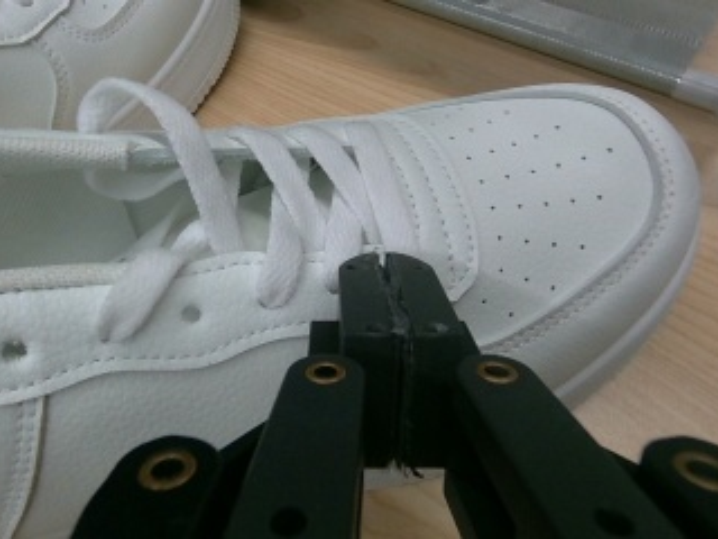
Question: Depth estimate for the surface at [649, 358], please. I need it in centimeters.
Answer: Relative to the camera, the surface at [649, 358] sits at a depth of 16.1 cm.

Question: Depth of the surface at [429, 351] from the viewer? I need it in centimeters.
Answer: The camera sees the surface at [429, 351] at a depth of 7.7 cm.

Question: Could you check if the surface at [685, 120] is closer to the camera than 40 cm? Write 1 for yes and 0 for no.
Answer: 1

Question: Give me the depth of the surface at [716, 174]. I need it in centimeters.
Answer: Relative to the camera, the surface at [716, 174] sits at a depth of 18.3 cm.

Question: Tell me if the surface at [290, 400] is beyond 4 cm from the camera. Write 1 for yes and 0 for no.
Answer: 1

